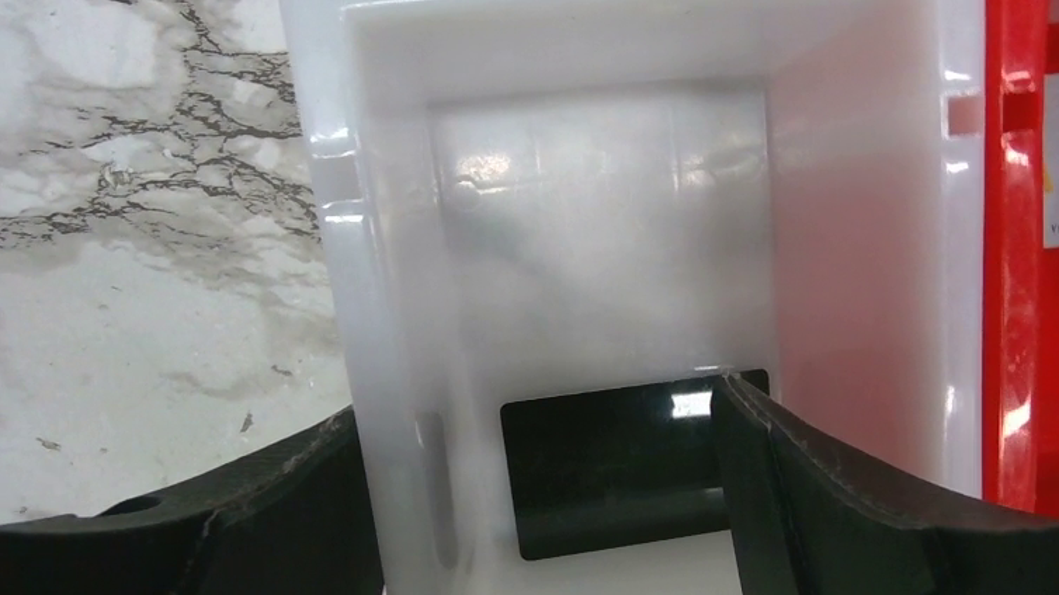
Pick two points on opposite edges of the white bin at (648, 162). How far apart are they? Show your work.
Real size ≈ 12.2 cm
Edge pixels: (337, 308), (981, 308)
Size in pixels = 981 - 337 = 644 px
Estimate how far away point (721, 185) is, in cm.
18.4
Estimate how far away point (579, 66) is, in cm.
16.3
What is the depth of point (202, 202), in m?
0.171
